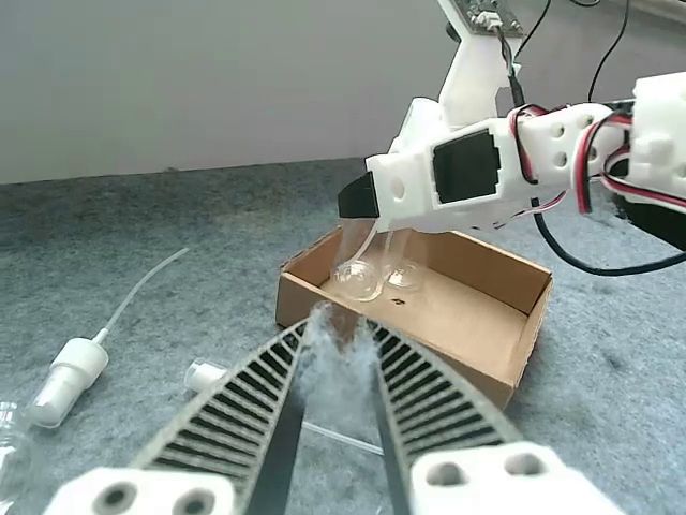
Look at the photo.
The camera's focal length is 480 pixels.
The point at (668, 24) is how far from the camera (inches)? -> 32.7 in
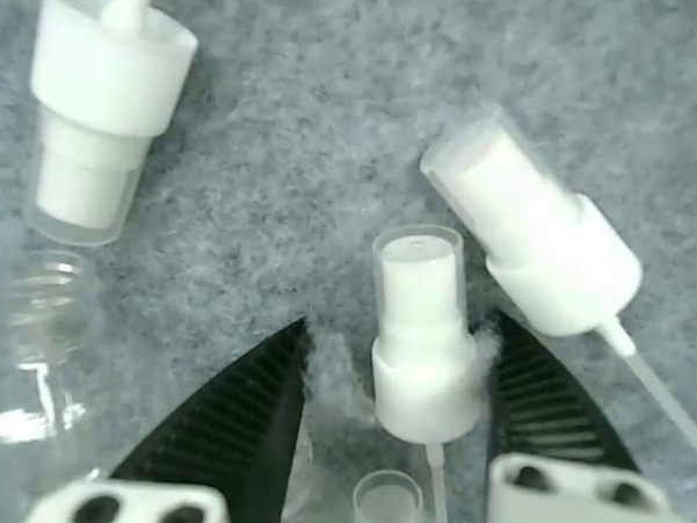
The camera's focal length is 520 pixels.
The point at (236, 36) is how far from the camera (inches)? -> 3.7 in
